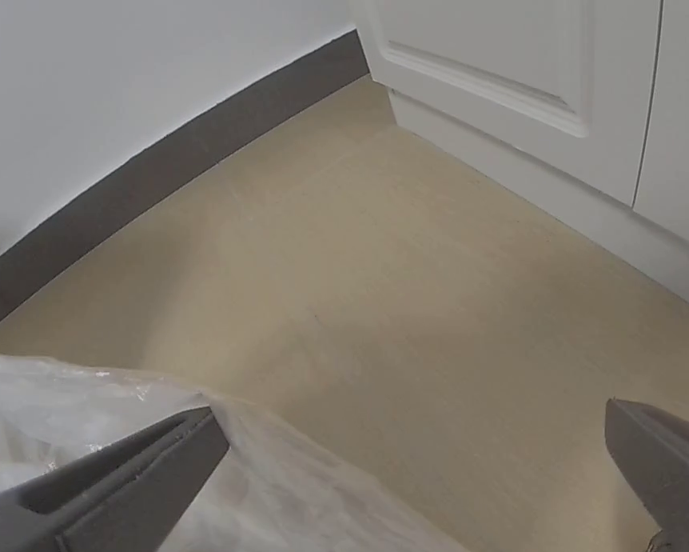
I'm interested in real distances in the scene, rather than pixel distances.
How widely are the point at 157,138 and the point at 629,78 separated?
0.680 metres

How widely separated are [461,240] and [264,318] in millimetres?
237

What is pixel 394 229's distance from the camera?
485mm

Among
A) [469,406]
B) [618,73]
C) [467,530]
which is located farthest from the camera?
[469,406]

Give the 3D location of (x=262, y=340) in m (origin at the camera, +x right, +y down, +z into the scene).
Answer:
(-0.089, 0.070, 0.455)

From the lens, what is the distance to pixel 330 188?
57.4 cm

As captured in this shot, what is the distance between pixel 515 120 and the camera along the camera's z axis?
0.340 metres

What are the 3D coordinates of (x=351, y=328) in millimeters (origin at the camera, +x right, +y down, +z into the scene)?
(7, 53, 425)

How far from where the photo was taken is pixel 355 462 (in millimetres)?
344

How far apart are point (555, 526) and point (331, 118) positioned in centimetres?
65.7

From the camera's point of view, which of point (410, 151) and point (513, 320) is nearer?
point (513, 320)

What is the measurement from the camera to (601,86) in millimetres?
231

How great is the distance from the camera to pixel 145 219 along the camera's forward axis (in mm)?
697

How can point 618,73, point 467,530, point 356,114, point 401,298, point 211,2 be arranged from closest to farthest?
point 618,73 → point 467,530 → point 401,298 → point 211,2 → point 356,114

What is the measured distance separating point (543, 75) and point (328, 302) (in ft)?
1.017

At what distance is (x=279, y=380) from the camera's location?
41.7cm

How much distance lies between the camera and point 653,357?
293mm

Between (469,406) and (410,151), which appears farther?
(410,151)

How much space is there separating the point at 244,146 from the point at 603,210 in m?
0.611

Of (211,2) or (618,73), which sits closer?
(618,73)

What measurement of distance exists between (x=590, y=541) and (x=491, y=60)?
39.2cm

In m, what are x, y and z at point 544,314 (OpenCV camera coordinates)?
(0.183, 0.039, 0.357)

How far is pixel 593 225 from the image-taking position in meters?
0.357
